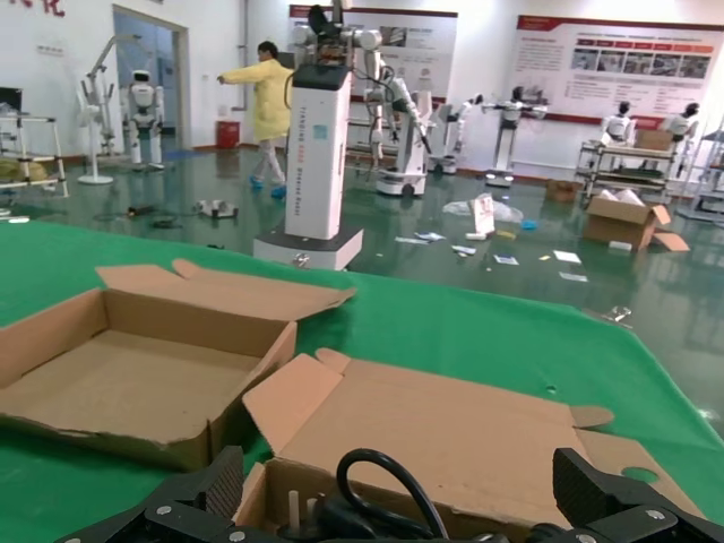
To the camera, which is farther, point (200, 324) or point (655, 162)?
point (655, 162)

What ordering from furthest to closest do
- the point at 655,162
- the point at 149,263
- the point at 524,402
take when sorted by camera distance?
the point at 655,162, the point at 149,263, the point at 524,402

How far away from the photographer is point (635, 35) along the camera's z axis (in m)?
5.70

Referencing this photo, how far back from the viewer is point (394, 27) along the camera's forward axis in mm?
6347

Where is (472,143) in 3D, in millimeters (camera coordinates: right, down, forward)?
(1581, -1923, 6490)

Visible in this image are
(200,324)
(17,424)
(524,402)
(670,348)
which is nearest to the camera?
(17,424)

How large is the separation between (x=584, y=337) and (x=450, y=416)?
1.063ft

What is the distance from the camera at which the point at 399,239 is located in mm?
3921

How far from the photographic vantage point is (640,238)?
4.24 metres

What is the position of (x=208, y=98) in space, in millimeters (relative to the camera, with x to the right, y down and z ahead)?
(-2430, -2735, 6875)

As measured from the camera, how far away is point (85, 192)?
179.37 inches

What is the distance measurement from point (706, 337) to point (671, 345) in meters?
0.34

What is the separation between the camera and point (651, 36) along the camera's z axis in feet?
18.56

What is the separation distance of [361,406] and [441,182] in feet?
21.32

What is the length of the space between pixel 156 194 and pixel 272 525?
198.41 inches

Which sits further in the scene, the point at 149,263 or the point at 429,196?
the point at 429,196

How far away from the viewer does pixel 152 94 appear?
5.48 meters

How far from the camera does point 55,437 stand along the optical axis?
339 mm

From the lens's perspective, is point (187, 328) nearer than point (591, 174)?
Yes

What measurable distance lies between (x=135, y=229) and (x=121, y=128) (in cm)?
284.5

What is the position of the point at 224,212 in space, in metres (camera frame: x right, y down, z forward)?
(-1.317, -0.584, 4.169)

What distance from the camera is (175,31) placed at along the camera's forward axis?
6273 mm

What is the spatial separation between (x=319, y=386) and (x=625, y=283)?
3623 mm
